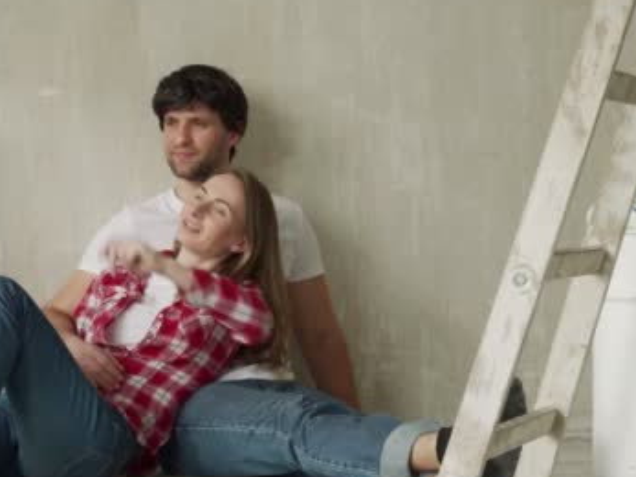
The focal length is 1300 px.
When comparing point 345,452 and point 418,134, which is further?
point 418,134

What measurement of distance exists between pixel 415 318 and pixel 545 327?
0.38m

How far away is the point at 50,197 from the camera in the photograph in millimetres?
3515

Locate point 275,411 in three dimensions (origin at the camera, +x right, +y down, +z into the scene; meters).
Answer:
(-0.10, 0.39, 2.96)

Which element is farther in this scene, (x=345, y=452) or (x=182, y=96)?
(x=182, y=96)

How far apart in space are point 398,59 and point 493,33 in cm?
29

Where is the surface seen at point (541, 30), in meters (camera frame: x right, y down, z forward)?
(0.64, -0.59, 3.76)

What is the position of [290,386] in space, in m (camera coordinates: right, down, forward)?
(-0.07, 0.36, 3.20)

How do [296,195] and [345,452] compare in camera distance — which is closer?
[345,452]

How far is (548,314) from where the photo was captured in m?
3.76

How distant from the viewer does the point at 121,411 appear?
300 centimetres

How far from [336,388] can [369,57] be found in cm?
93

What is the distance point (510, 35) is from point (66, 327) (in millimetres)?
1504

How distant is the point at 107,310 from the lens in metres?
3.17

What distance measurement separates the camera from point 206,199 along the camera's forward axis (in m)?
3.09

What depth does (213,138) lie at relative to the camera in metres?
3.42

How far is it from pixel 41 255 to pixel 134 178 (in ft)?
1.08

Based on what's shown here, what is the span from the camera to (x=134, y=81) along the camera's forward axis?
11.7 ft

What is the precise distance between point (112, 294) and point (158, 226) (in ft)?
0.92

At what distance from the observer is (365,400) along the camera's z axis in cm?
369

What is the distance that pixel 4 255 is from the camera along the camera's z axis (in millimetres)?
3490
